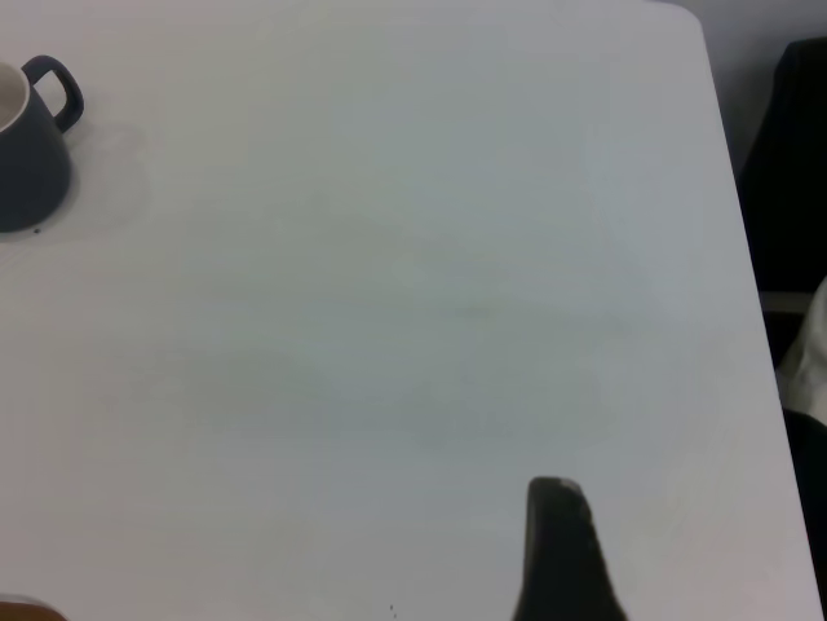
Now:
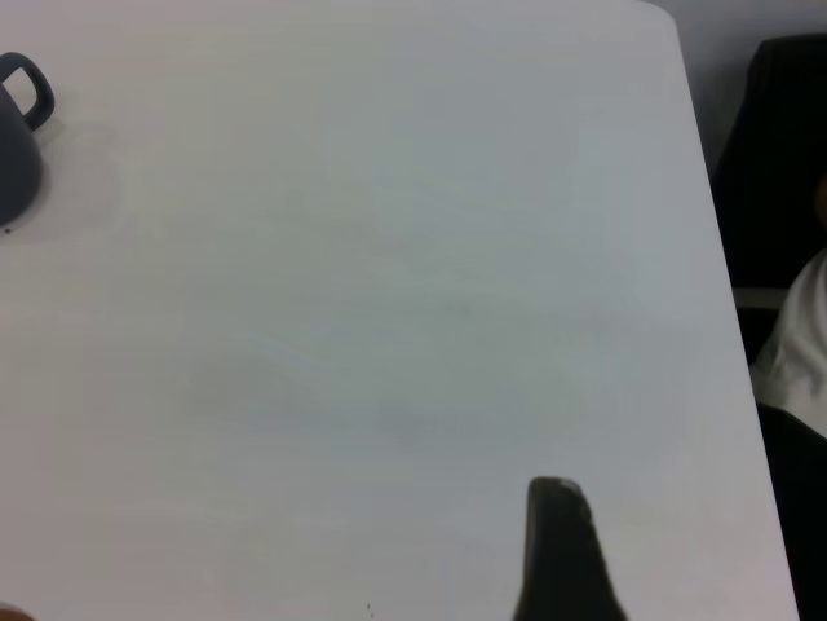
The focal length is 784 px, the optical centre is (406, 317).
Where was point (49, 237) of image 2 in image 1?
[77, 237]
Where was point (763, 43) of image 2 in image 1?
[790, 45]
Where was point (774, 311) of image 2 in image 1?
[800, 315]
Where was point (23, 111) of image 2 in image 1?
[53, 113]
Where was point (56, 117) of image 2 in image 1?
[85, 119]
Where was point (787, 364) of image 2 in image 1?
[812, 368]
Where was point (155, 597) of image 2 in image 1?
[178, 592]
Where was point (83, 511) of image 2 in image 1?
[108, 507]
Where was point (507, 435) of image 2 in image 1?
[527, 437]
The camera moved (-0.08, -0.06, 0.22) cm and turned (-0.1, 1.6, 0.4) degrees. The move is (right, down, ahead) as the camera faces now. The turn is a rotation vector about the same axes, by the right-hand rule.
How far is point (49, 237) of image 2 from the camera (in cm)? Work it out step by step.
Match in image 1: (77, 237)
Lens distortion: small
Corrected for the turn = (77, 237) rotated by (0.1, -1.6, -0.4) degrees = (50, 237)
Disparity in x = 50 - 49 = 1 px, too small to triangulate
Estimated depth ≈ 54.0 cm
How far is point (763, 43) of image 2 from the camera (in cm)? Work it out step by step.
Match in image 1: (790, 45)
Lens distortion: small
Corrected for the turn = (790, 45) rotated by (0.1, -1.6, -0.4) degrees = (762, 44)
Disparity in x = 762 - 763 = -1 px, too small to triangulate
Estimated depth ≈ 81.6 cm
